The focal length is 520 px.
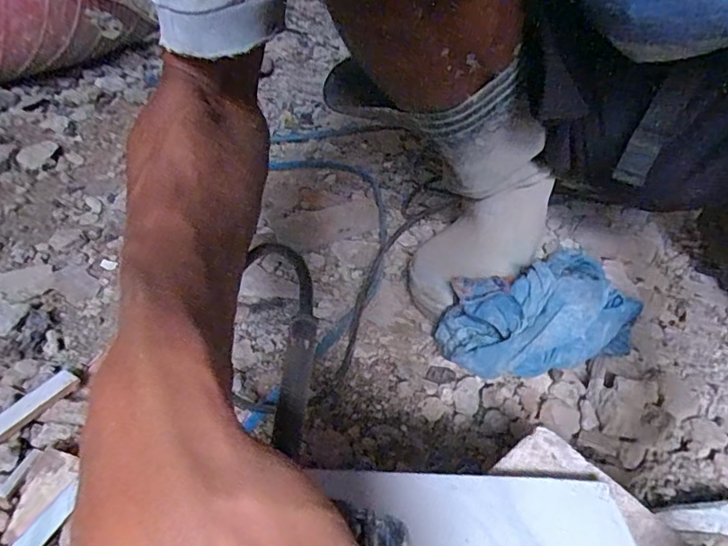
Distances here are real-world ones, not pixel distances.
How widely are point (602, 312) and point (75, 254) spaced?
0.51 metres

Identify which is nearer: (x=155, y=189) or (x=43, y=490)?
(x=155, y=189)

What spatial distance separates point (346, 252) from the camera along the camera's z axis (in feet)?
1.88

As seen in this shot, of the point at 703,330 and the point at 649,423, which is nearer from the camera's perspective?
the point at 649,423

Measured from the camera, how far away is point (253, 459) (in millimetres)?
128

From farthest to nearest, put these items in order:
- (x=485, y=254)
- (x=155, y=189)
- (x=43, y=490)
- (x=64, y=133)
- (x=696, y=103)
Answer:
1. (x=64, y=133)
2. (x=485, y=254)
3. (x=696, y=103)
4. (x=43, y=490)
5. (x=155, y=189)

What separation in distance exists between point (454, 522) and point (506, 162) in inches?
11.87

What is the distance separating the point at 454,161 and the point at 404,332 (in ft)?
0.53

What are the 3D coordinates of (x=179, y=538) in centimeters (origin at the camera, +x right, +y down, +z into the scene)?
(-4.0, 5.7, 11.2)

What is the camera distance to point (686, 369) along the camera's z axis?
47.4 centimetres

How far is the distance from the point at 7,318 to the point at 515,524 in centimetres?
43.3

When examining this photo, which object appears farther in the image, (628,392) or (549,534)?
(628,392)

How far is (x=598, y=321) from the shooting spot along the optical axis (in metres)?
0.41

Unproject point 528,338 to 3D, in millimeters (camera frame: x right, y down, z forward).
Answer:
(125, 49, 394)

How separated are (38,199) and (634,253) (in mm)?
713

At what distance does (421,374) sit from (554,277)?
136 mm

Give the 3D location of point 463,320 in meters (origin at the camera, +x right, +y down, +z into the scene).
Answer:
(0.083, 0.039, 0.433)

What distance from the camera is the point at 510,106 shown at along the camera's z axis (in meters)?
0.38

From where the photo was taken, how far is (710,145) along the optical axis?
1.271ft

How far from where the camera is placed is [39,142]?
70.5cm

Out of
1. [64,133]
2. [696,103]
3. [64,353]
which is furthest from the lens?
[64,133]

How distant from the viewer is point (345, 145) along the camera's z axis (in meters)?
0.81

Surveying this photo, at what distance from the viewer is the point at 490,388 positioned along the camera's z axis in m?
0.42
